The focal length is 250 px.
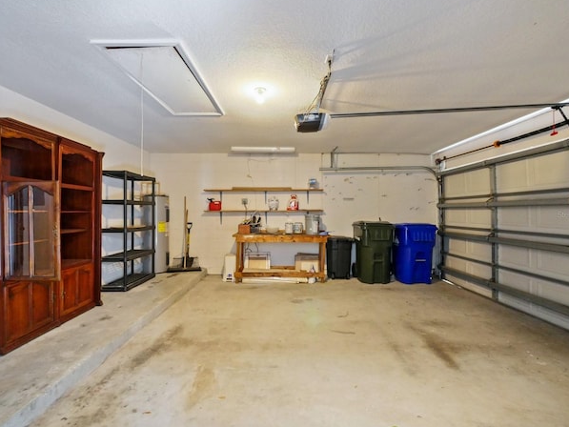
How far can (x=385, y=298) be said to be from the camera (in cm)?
387

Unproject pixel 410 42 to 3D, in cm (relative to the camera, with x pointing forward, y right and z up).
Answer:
(182, 94, 127)

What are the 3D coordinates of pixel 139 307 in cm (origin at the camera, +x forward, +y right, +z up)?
(316, -183, -119)

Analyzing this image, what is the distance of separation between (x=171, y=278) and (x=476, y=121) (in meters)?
5.44

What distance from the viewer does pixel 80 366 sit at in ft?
6.65

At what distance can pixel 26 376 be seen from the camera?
6.11ft

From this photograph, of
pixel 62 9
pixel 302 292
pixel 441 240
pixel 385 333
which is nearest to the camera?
pixel 62 9

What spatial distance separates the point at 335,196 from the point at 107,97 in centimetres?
414

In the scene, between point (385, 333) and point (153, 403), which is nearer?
point (153, 403)

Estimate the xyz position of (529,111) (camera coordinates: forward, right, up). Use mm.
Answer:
(3071, 3100, 1282)

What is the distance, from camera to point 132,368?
7.11 ft

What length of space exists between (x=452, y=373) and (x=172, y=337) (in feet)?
8.86

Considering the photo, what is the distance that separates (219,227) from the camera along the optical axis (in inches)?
212

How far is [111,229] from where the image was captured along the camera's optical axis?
3.89 metres

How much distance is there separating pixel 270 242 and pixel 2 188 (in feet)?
12.4

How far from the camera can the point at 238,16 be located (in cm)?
160

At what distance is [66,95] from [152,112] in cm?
84

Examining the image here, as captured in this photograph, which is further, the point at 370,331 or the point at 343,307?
the point at 343,307

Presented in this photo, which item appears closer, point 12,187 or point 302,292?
point 12,187

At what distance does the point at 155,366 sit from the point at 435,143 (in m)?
5.29

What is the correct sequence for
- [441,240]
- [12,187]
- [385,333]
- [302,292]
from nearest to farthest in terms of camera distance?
[12,187] → [385,333] → [302,292] → [441,240]

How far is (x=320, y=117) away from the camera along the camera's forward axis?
253 cm

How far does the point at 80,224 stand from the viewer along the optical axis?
328 cm
